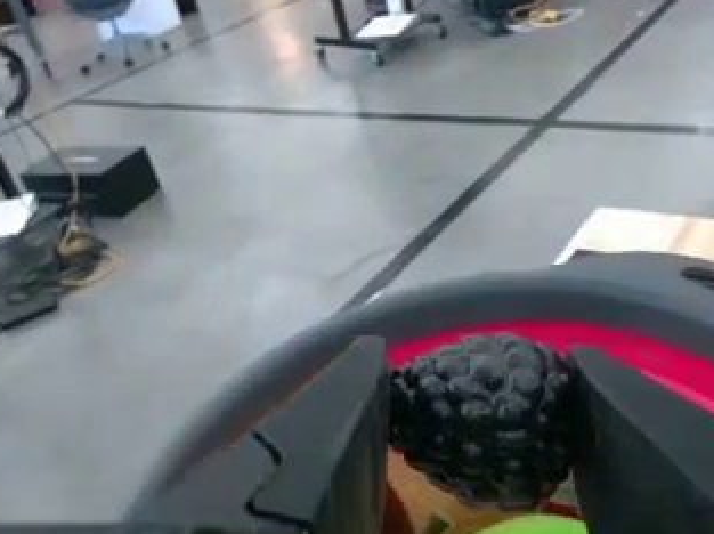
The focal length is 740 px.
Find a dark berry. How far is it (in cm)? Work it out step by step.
Pixel: (477, 416)
Edge pixels: (484, 334), (484, 505)
Size in the image = 505 - 334 = 171 px
Physical size: about 2.3 cm
Depth = focal length * physical size / size in the image = 740 * 2.3 / 171 = 10.0 cm
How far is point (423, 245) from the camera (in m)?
2.396
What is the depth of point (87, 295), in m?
2.564
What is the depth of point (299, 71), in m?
4.251
